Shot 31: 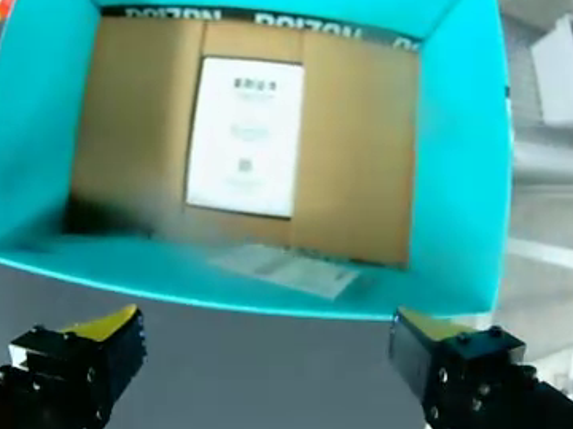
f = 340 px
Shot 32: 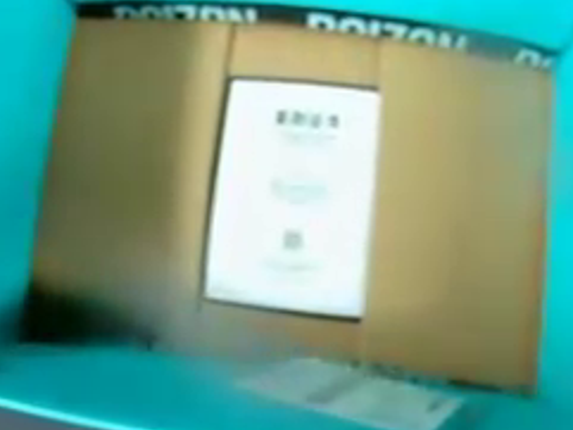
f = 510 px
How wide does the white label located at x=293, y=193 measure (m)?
0.111
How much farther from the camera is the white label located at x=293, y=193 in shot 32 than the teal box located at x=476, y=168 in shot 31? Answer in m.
0.108
